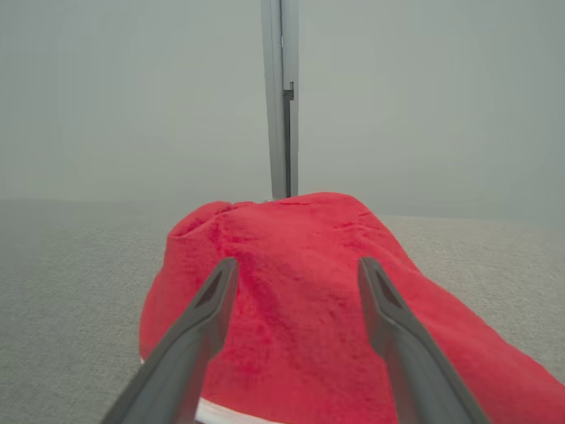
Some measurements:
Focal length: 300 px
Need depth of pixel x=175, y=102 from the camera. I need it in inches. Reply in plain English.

The scene depth at pixel x=175, y=102 is 27.2 inches.

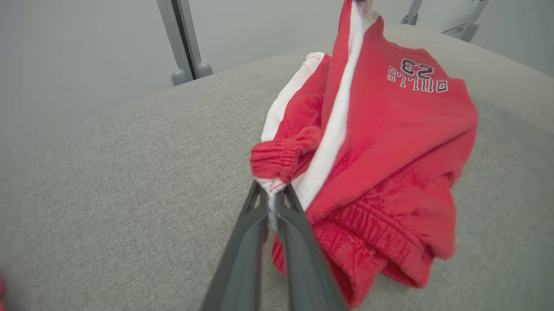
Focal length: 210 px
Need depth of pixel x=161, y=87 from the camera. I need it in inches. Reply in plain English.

The scene depth at pixel x=161, y=87 is 21.8 inches.

